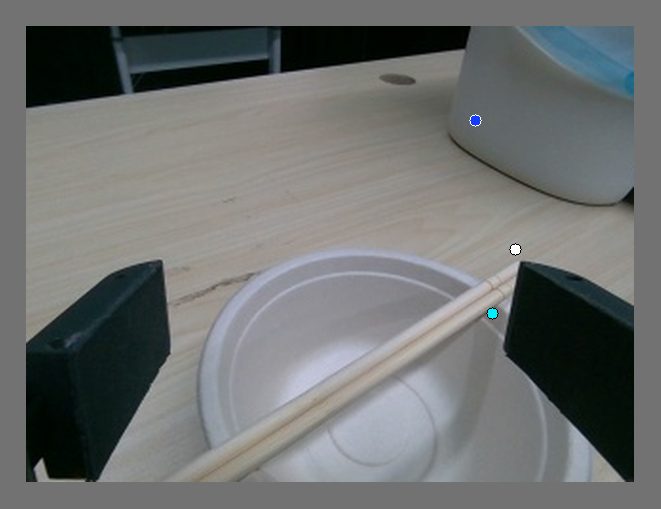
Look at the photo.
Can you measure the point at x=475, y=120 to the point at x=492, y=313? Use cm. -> 25.4
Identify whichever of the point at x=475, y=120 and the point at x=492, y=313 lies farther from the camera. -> point at x=475, y=120
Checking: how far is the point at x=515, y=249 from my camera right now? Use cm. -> 29.0
